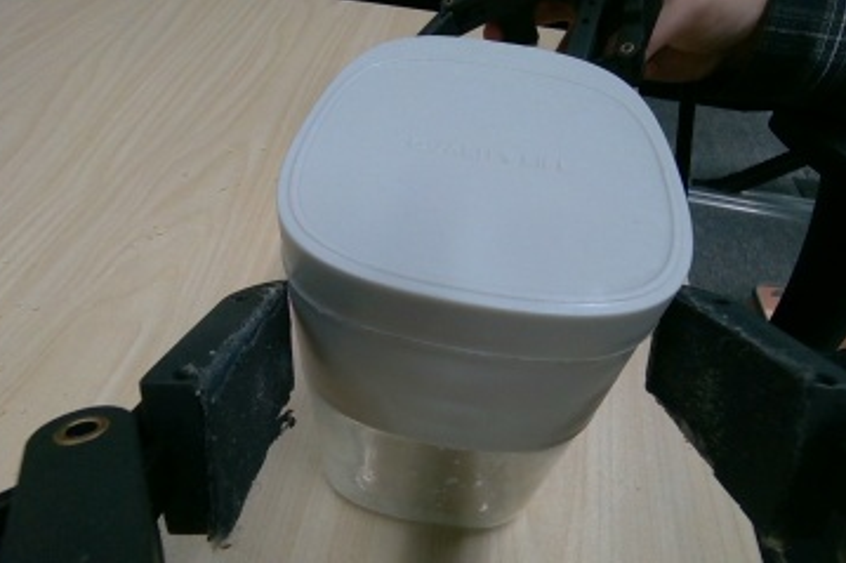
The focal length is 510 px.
Q1. What's the grasp width for the white-lidded container at column 481, row 234? I need it in cm. Roughly is fine. Reply in plain English.
A1. 6 cm wide.

Q2. What's the end-to-end length of the white-lidded container at column 481, row 234? I need it in cm. Roughly is fine. Reply in plain English.
A2. It's 14 cm long.

